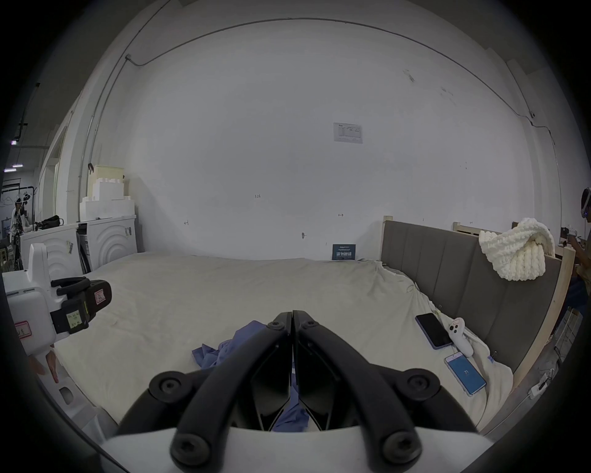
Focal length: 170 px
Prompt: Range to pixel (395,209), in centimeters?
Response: 121.3 cm

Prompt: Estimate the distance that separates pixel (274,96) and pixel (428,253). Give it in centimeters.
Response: 150.5 cm

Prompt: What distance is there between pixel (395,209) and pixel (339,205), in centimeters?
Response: 46.0 cm

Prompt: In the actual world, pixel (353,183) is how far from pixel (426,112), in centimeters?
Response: 110.7 cm

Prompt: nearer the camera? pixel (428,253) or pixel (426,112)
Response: pixel (428,253)

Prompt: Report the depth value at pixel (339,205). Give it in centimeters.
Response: 123.3 cm

